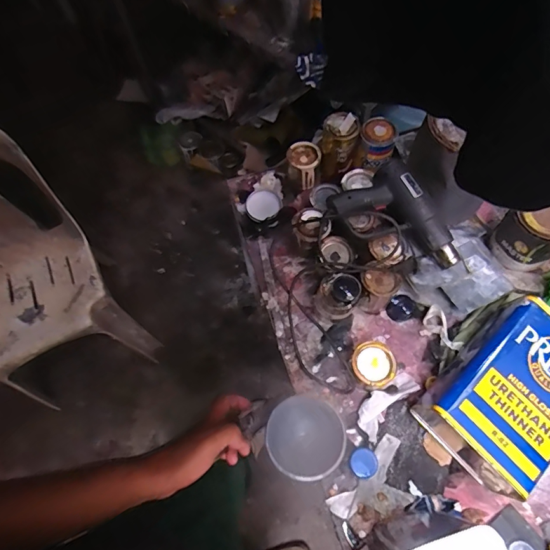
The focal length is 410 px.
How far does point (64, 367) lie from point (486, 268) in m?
1.414

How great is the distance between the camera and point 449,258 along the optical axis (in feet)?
2.440

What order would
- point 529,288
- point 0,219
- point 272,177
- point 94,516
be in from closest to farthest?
point 94,516 < point 529,288 < point 272,177 < point 0,219

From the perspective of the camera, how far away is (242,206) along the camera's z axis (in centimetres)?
88.6

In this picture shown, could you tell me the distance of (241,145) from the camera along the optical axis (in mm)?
1668

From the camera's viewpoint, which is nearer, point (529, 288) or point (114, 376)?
point (529, 288)

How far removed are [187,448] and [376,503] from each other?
0.365 m

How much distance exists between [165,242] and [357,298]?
3.825ft

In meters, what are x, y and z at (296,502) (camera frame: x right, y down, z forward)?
(0.064, 0.670, 1.201)

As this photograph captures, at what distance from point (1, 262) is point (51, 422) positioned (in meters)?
0.621

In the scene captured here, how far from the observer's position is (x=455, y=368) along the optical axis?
657mm

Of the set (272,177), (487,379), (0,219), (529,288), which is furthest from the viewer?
(0,219)

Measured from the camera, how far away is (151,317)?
5.360 ft

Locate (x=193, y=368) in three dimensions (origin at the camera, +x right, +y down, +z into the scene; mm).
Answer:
(-292, 335, 1458)

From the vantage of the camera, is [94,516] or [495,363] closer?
[94,516]

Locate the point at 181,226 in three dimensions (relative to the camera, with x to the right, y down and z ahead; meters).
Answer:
(-0.400, -0.209, 1.757)

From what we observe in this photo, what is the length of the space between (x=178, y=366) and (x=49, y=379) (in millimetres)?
480

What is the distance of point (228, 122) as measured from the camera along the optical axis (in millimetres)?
1690

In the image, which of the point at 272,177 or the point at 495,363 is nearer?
the point at 495,363

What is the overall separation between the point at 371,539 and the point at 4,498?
0.504 m

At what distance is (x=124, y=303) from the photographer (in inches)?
64.13

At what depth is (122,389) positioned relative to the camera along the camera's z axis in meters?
1.512

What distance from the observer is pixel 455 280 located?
0.758 m
